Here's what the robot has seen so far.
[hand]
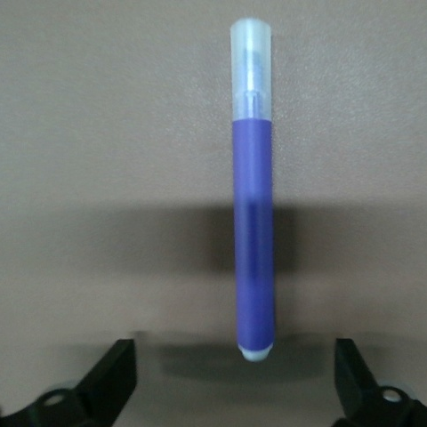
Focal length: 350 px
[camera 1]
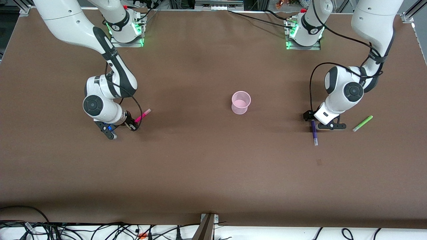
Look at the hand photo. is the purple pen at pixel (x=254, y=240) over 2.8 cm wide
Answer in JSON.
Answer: {"estimate": false}
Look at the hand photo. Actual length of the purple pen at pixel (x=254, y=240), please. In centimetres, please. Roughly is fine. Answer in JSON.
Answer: {"estimate_cm": 13}
